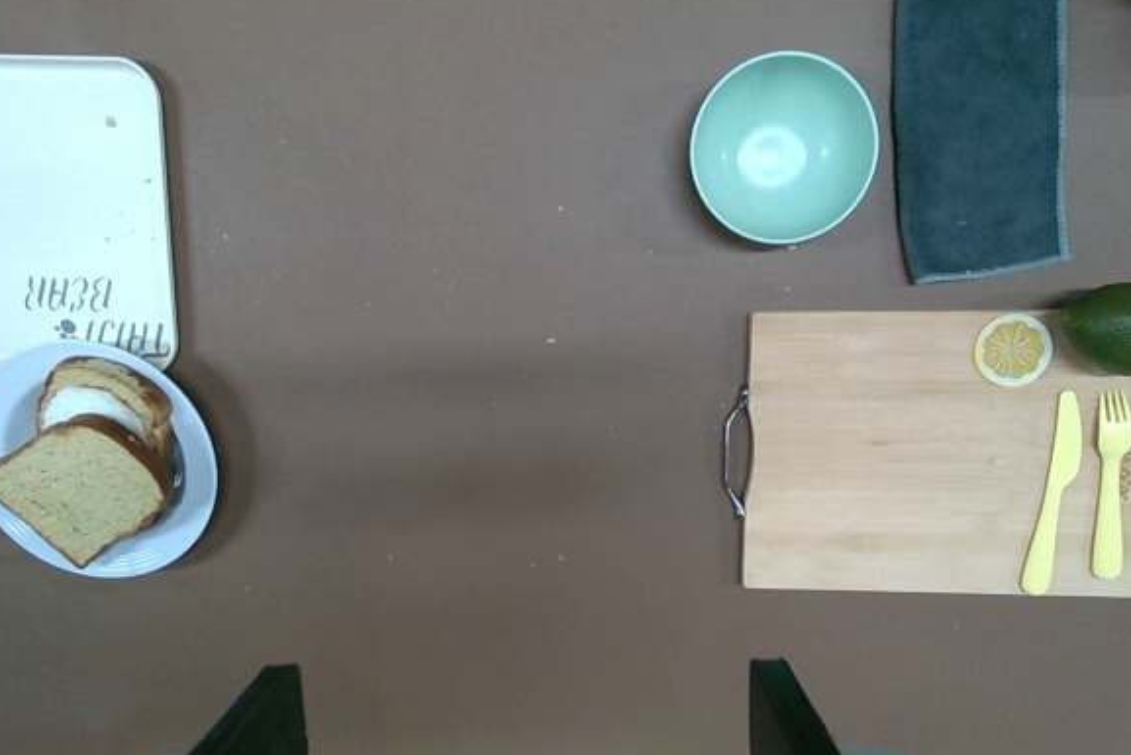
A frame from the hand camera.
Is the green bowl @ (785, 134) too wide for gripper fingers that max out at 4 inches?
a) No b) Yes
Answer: b
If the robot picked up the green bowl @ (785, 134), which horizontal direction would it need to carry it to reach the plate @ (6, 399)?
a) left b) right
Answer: a
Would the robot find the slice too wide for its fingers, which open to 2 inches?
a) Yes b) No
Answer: a
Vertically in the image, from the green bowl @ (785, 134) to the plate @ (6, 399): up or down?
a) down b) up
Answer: a
